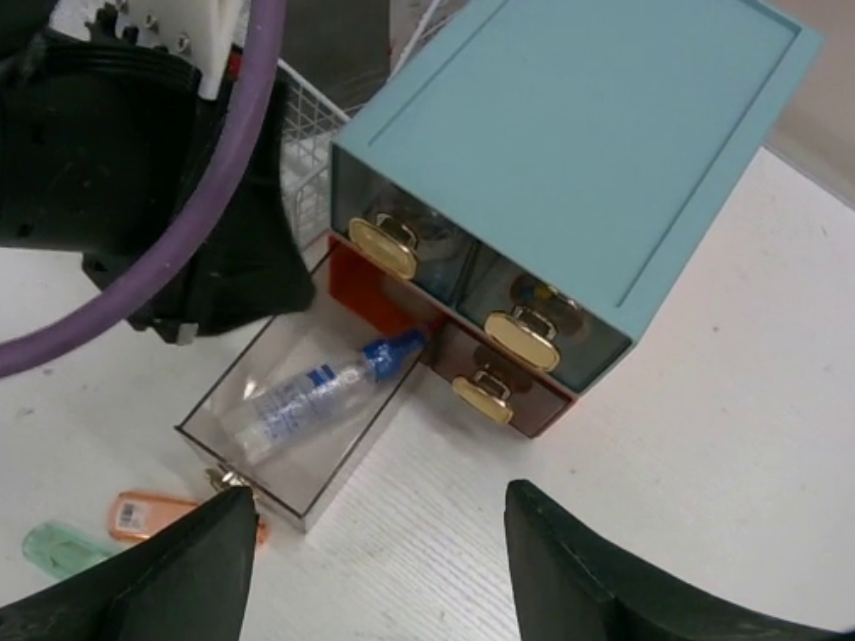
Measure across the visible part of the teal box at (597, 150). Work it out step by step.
Real size ~ 15.9 cm
Edge pixels: (433, 39), (709, 225)
Size in the image = sqrt((709 - 433)**2 + (225 - 39)**2) = 333 px
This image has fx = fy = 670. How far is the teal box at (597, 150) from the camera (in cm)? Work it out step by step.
Depth = focal length * real size / size in the image = 670 * 15.9 / 333 = 32.0 cm
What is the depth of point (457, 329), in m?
0.37
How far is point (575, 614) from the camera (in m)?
0.09
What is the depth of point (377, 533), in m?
0.39
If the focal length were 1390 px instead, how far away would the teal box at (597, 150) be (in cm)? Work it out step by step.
Depth = focal length * real size / size in the image = 1390 * 15.9 / 333 = 66.4 cm
